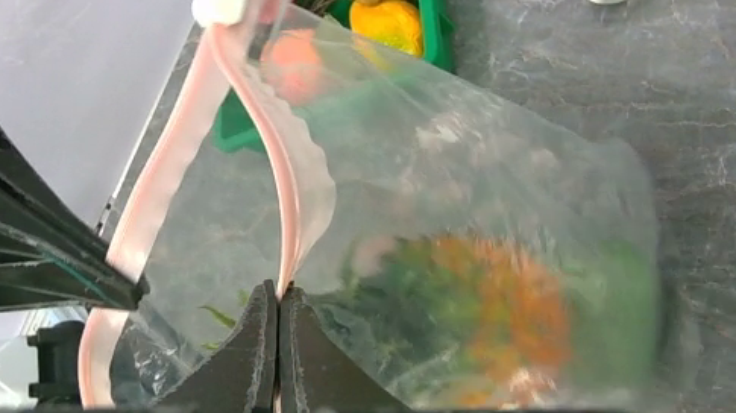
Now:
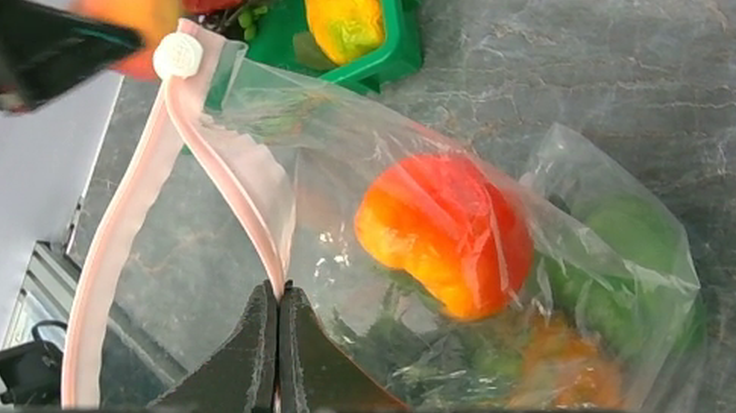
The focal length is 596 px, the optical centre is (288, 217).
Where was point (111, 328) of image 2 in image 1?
[134, 320]
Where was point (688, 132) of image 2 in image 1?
[693, 148]
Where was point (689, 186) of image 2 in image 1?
[693, 194]
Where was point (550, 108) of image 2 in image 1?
[569, 124]
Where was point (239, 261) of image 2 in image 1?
[266, 257]
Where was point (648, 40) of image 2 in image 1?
[660, 67]
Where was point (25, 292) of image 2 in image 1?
hidden
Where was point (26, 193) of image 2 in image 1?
[60, 189]
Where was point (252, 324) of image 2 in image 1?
on the gripper
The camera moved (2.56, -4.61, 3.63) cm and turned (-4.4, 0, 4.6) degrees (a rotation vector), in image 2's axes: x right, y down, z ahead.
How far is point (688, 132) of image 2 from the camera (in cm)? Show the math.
Same point in image 1: (693, 148)
Lens distortion: small
Corrected for the turn = (693, 148) rotated by (4.4, 0, -4.6) degrees = (690, 68)
Shift in y = 68 - 132 = -64 px
Pixels from centre = 68 - 217 = -149 px
Depth = (focal length * move down - pixels from centre * move ahead) / shift = (596 * (-4.61) - (-149) * 3.63) / (-64) = (-2747.56 - (-540.87)) / (-64) = -2206.69 / (-64) = 34.5 cm
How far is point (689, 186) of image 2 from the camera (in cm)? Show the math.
Same point in image 1: (693, 194)
Lens distortion: small
Corrected for the turn = (693, 194) rotated by (4.4, 0, -4.6) degrees = (691, 115)
Shift in y = 115 - 186 = -71 px
Pixels from centre = 115 - 217 = -102 px
Depth = (focal length * move down - pixels from centre * move ahead) / shift = (596 * (-4.61) - (-102) * 3.63) / (-71) = (-2747.56 - (-370.26)) / (-71) = -2377.3 / (-71) = 33.5 cm
